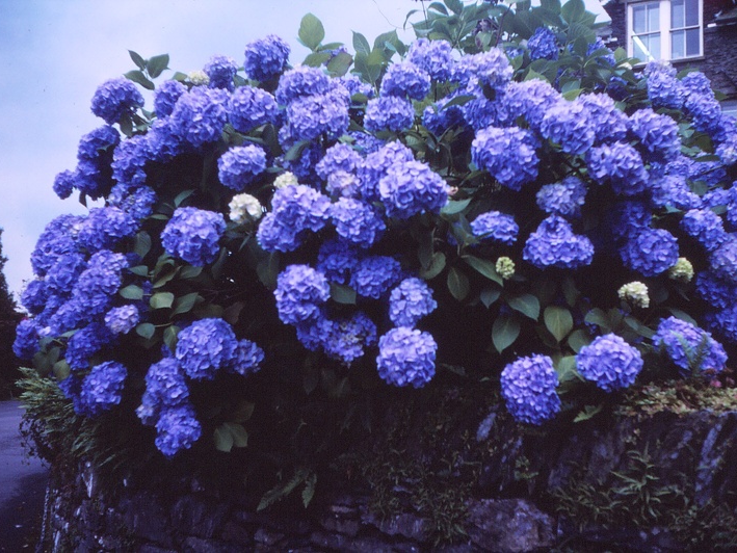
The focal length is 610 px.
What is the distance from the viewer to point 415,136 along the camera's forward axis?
9.58ft

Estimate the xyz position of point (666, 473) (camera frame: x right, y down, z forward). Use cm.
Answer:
(99, 66, 202)

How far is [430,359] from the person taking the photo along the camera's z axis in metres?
2.23

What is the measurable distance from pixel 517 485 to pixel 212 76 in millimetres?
2471

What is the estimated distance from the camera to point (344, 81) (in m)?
3.26

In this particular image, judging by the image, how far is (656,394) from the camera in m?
2.16

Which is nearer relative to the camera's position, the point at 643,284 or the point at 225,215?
the point at 643,284

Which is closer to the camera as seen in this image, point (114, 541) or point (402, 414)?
point (402, 414)

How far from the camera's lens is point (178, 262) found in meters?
2.98

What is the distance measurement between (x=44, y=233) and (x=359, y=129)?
1.93 meters

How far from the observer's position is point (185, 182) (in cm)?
307

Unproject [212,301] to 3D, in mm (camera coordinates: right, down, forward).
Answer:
(-742, 121, 2912)

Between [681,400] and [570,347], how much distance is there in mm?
468

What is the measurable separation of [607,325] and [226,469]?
1908 millimetres

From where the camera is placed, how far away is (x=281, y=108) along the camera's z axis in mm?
2917

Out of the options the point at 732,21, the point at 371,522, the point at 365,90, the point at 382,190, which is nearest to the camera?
the point at 382,190

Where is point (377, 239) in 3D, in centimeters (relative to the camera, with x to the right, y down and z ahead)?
(4, -15, 244)

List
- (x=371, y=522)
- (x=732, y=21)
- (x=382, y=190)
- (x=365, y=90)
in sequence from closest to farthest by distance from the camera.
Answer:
1. (x=382, y=190)
2. (x=371, y=522)
3. (x=365, y=90)
4. (x=732, y=21)

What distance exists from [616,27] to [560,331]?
15.1m

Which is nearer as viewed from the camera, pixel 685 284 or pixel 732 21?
pixel 685 284

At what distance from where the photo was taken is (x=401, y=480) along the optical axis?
2612 millimetres

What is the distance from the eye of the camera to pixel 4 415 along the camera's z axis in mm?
13633

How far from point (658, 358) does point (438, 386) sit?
2.94 ft
